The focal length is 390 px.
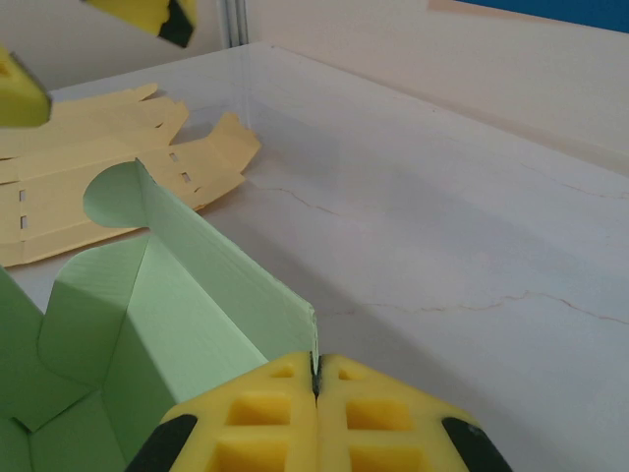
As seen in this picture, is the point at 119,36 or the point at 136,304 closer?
the point at 136,304

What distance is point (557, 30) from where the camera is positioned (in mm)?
411

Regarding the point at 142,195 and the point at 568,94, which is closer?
the point at 142,195

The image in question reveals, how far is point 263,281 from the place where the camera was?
110 mm

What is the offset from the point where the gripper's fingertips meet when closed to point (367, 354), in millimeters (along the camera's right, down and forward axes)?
(34, 43, 155)

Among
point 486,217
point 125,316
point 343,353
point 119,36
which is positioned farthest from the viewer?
point 119,36

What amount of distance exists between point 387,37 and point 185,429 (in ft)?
1.983

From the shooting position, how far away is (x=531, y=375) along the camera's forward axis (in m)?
0.240

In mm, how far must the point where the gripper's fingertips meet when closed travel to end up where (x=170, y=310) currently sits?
108

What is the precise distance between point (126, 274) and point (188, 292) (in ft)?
0.171

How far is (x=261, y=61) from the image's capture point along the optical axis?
66.1 cm

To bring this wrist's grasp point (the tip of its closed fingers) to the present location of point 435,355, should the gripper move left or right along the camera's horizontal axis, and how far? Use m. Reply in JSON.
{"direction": "right", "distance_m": 0.078}

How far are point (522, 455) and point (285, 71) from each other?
1.958ft

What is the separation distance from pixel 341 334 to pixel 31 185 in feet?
1.100

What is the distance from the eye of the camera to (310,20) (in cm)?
64.5

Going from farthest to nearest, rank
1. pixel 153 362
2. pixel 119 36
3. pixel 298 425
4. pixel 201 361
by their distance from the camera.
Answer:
pixel 119 36 > pixel 153 362 > pixel 201 361 > pixel 298 425

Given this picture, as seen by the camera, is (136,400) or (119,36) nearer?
(136,400)

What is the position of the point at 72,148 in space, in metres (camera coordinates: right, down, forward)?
(-0.268, -0.097, 0.426)

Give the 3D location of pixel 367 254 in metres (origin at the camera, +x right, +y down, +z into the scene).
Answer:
(0.045, 0.015, 0.318)

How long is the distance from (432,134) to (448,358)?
31.2 centimetres

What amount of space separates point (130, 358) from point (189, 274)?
67 mm

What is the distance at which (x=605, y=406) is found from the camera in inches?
8.93

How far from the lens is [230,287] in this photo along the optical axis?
13.6 cm

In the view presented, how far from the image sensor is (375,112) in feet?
1.700

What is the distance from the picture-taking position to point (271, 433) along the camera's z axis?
59 mm

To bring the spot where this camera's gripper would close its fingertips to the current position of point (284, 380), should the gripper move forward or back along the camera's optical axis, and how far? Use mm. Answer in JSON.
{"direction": "back", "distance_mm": 18}

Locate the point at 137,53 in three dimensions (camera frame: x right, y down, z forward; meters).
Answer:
(-0.301, -0.313, 0.657)
